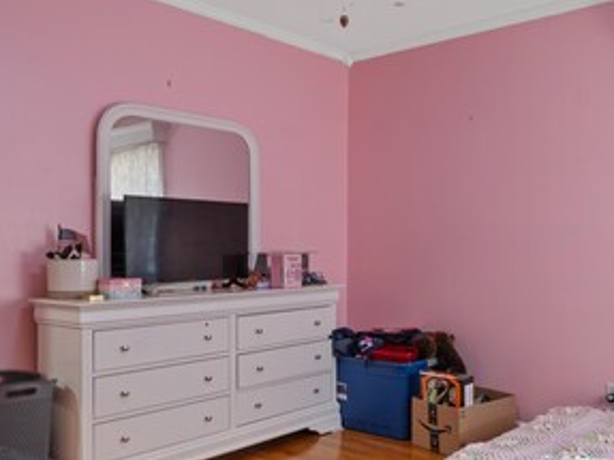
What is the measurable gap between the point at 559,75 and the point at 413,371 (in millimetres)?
1960

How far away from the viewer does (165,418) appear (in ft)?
10.7

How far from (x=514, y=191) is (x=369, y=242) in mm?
1268

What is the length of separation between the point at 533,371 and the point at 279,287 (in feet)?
5.33

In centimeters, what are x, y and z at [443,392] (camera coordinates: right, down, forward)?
(79, 93, 340)

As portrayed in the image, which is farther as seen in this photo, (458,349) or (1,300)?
(458,349)

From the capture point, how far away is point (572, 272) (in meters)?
3.28

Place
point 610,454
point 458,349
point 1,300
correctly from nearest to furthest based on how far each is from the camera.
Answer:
point 610,454 < point 1,300 < point 458,349

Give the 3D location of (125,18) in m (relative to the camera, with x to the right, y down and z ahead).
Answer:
(-0.91, -1.13, 3.62)

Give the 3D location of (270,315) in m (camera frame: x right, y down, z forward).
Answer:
(-0.17, 0.50, 3.69)

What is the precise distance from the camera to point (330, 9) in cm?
378

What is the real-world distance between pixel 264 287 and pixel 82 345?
1.11 metres

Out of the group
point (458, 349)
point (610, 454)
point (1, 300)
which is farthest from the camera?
point (458, 349)

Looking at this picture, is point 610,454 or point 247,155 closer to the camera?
point 610,454

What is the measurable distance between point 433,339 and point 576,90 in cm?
175

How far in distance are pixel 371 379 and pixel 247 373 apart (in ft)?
2.49

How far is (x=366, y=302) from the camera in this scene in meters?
4.52

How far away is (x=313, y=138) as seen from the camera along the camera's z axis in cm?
445

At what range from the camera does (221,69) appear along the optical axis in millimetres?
3987

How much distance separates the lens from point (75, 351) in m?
3.06

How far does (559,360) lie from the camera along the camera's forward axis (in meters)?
3.33

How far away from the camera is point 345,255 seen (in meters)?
4.66
